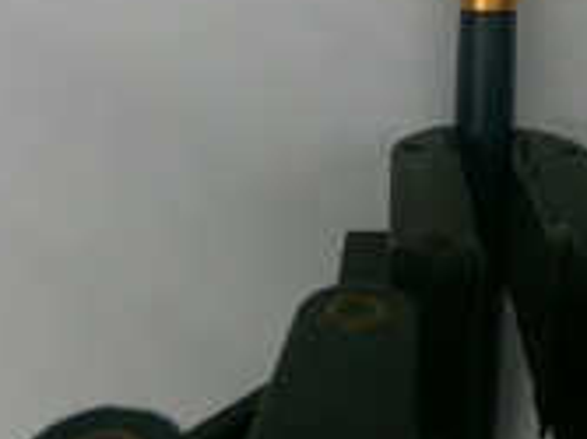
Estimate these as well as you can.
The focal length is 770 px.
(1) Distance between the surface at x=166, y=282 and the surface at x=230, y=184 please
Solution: 0.018 metres.
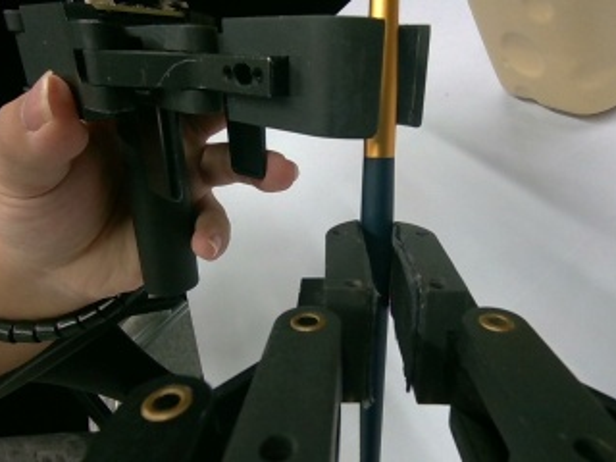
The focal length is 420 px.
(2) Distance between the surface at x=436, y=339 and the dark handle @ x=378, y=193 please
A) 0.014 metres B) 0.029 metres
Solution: B
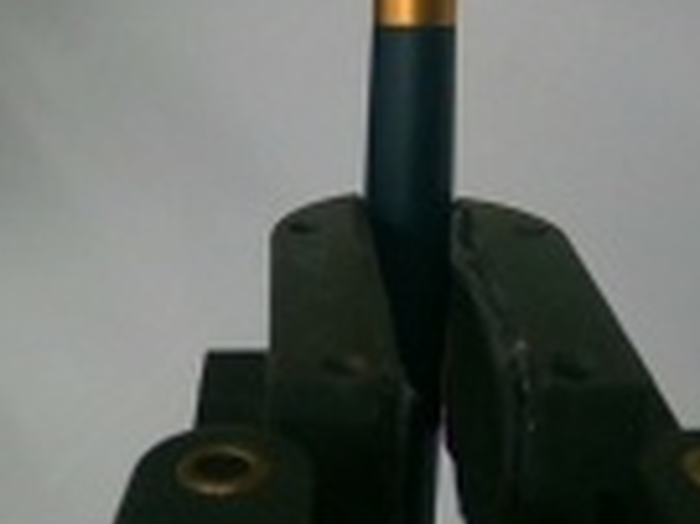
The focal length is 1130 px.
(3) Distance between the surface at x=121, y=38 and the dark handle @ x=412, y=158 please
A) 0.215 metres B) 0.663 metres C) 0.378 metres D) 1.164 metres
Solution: A
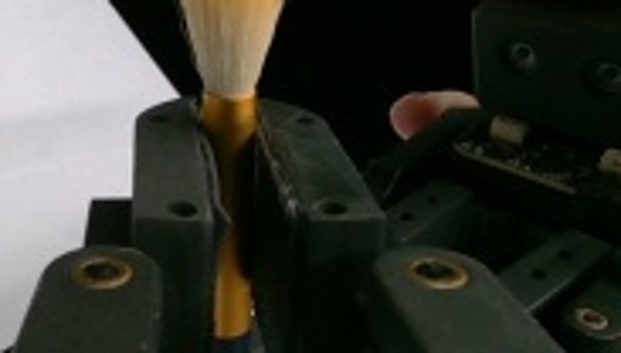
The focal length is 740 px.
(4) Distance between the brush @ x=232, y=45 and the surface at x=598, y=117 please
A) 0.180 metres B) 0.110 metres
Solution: B
